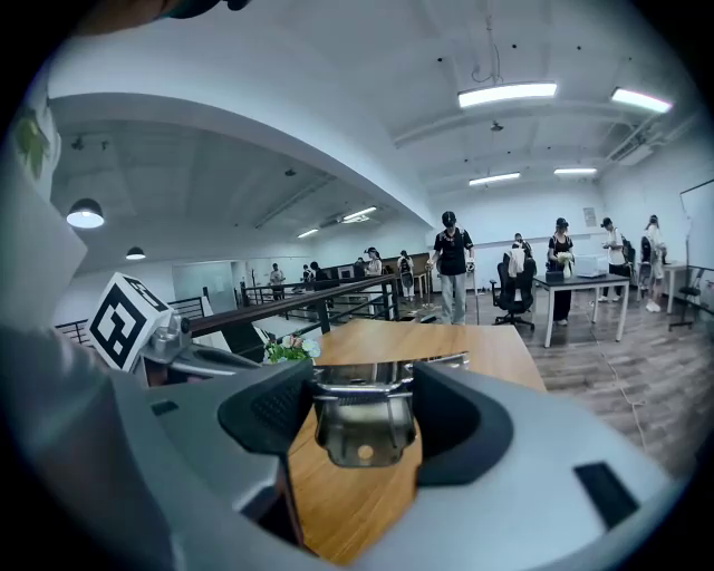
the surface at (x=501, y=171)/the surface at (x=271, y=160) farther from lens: surface at (x=501, y=171)
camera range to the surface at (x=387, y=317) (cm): 228
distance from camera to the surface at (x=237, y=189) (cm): 322
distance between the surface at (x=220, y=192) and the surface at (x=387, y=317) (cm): 480
